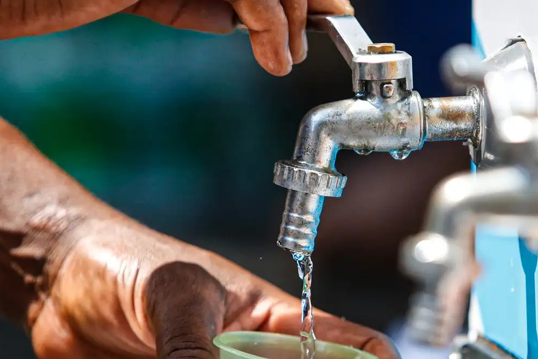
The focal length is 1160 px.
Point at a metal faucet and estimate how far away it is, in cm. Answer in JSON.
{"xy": [363, 126], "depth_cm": 50.1}
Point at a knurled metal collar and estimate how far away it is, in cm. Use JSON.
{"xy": [309, 179], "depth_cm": 49.5}
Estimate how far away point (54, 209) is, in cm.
70.5
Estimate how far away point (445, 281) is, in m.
0.415
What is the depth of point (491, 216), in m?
0.412
